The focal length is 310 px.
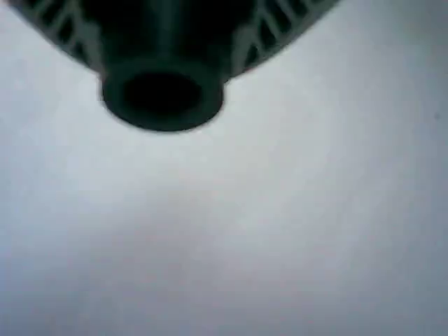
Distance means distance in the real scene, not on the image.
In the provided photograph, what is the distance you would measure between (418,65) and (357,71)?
28 millimetres

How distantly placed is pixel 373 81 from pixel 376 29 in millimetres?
23

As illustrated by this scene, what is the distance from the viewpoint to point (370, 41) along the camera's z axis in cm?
14.6

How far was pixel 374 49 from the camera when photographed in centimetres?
14.7

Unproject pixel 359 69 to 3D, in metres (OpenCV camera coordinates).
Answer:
(0.061, -0.047, 0.151)

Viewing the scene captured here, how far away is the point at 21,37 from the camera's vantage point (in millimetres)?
151

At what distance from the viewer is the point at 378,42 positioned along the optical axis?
0.145m

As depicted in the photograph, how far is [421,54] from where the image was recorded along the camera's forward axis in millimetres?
146

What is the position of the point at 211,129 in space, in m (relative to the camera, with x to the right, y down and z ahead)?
(-0.011, -0.021, 0.169)

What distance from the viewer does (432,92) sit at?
154 millimetres

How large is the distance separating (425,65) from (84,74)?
16.4cm

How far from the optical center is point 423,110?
0.159 metres

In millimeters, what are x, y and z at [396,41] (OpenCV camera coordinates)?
(75, -58, 145)

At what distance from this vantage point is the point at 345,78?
0.154 metres

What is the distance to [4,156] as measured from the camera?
0.182 meters
